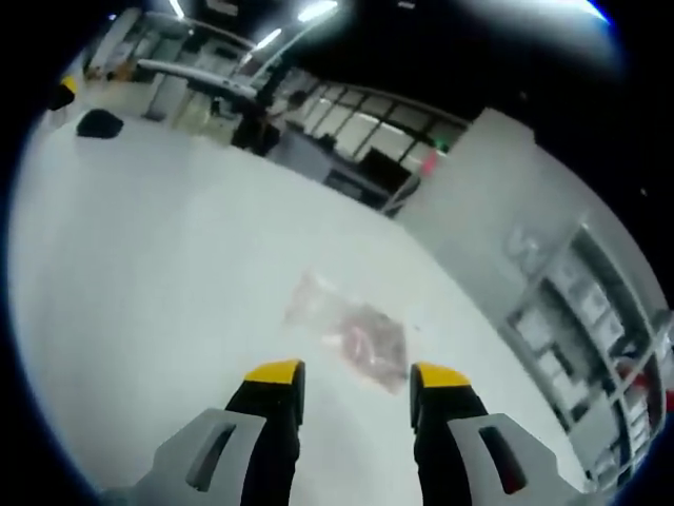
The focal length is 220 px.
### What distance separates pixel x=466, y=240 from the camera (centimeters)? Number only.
232.9

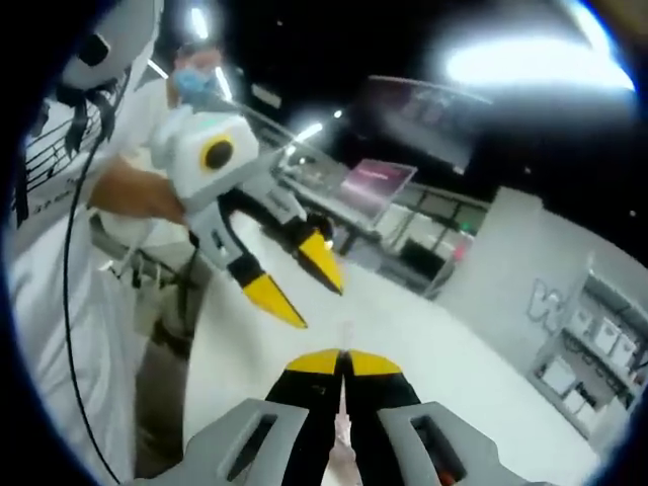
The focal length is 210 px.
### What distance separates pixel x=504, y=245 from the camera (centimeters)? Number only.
224.8

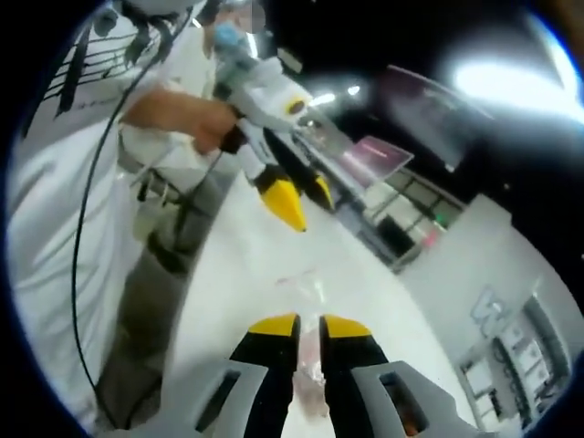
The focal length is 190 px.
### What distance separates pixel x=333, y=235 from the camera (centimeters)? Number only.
52.1

